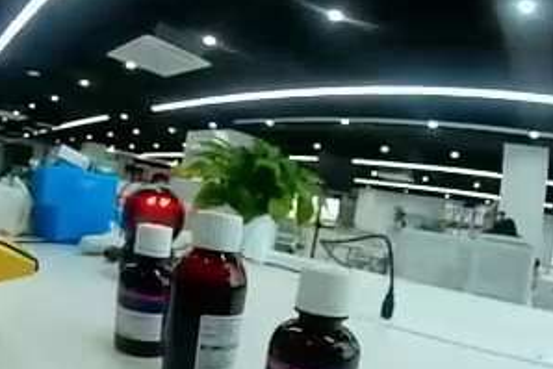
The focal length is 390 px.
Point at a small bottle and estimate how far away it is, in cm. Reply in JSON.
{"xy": [143, 293], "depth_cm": 27.4}
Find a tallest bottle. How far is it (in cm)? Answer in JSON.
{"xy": [206, 306], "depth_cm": 22.3}
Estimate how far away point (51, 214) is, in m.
0.685
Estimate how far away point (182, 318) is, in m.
0.225
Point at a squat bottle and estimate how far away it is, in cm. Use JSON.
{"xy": [310, 355], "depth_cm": 17.6}
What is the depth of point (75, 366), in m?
0.235
